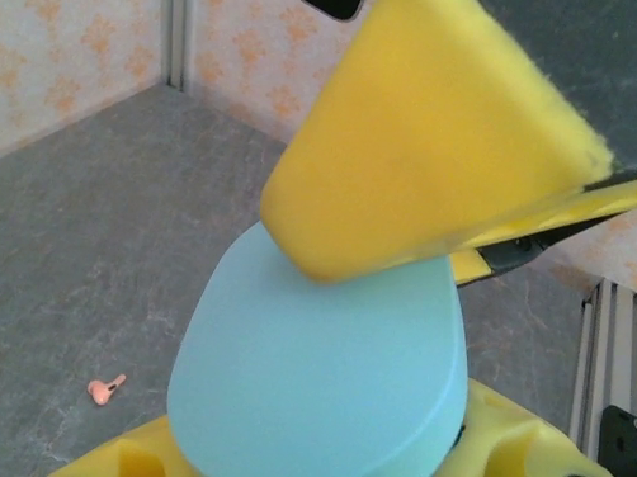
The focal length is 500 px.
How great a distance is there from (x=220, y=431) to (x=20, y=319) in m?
0.47

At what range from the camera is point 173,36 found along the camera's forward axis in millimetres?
768

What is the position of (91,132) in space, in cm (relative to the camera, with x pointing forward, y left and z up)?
(67.3, 30.8, 14.4)

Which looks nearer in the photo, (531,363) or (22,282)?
(22,282)

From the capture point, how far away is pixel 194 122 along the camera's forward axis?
74.0 centimetres

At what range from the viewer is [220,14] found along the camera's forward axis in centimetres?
74.2

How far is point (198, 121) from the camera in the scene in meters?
0.74

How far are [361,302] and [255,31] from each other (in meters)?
0.73

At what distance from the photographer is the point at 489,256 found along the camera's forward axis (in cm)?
12.9

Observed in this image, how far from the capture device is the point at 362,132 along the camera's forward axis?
60 mm

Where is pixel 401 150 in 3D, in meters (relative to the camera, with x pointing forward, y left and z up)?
(0.058, -0.010, 0.010)

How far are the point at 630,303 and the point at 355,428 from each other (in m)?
0.73

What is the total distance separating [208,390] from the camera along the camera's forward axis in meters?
0.07

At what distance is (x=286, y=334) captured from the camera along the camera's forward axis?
75 millimetres

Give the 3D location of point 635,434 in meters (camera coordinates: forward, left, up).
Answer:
(0.505, -0.321, -0.199)

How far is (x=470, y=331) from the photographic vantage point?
567mm

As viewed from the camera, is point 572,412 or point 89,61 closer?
point 572,412

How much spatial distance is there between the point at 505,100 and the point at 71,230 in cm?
57.1

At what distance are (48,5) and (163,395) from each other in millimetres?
475

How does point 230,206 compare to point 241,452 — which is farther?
point 230,206

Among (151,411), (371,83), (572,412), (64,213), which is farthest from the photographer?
(64,213)

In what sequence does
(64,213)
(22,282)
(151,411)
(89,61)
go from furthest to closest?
1. (89,61)
2. (64,213)
3. (22,282)
4. (151,411)

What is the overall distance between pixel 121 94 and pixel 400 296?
0.78 m
